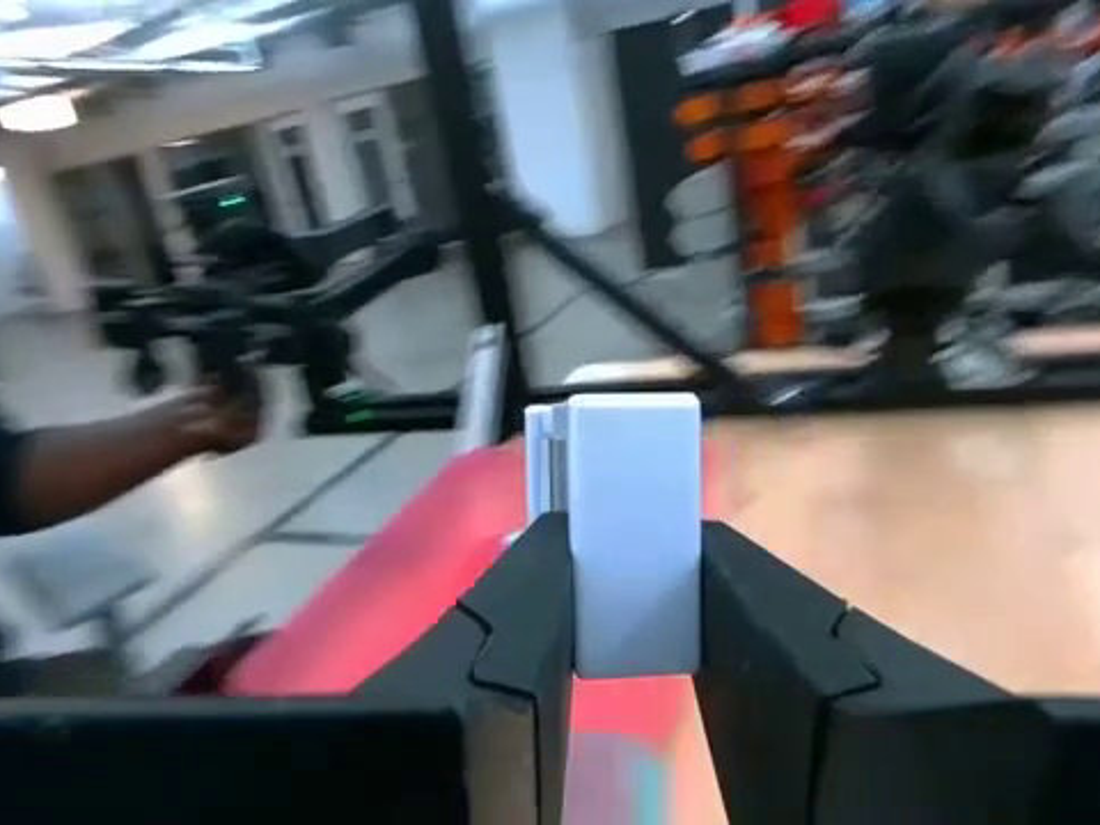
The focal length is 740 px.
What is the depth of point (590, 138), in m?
4.580
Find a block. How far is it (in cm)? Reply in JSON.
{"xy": [633, 532], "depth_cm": 8.8}
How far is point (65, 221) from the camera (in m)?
4.488
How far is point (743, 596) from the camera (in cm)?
7.7
